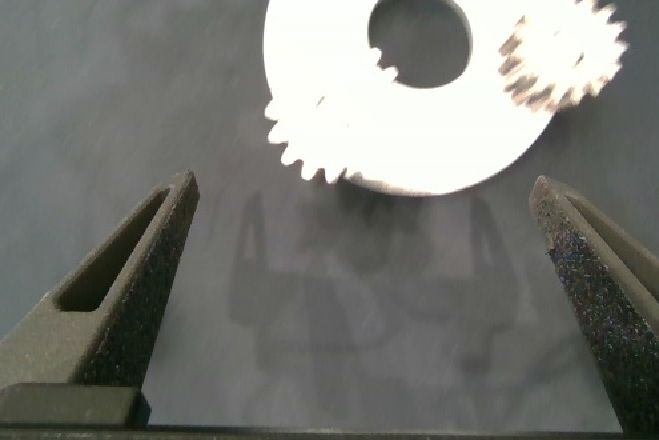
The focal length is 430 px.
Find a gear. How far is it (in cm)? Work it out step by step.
Pixel: (563, 48)
Endpoints: (539, 10), (586, 94)
Apparent size = √((586 − 539)² + (94 − 10)²) = 96 px
Actual size ≈ 3.8 cm
Distance from the camera = focal length × actual size / apparent size = 430 × 3.8 / 96 = 17.0 cm
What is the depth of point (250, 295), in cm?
20.7
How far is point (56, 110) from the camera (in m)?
0.209
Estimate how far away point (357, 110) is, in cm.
19.3
